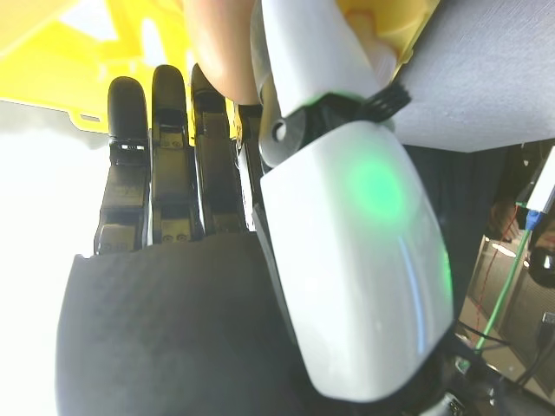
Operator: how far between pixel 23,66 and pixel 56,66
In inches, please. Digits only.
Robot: 0.8
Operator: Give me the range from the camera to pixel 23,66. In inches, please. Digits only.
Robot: 5.5
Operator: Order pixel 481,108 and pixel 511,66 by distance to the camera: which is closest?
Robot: pixel 511,66
